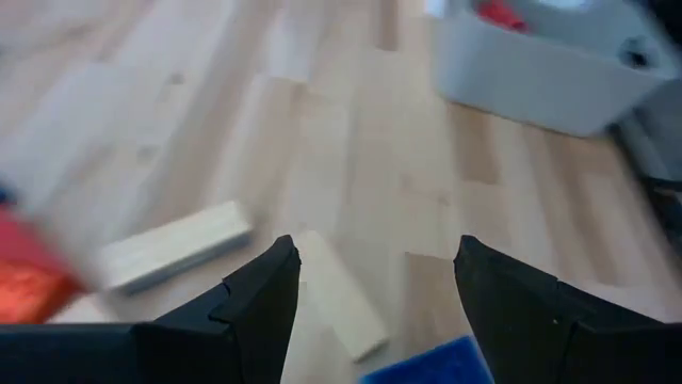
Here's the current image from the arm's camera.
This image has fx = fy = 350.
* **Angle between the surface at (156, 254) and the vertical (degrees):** 89
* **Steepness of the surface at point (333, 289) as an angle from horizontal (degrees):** 0
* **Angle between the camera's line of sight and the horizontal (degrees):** 55
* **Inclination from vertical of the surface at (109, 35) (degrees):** 90
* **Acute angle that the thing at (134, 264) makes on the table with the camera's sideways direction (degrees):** 32
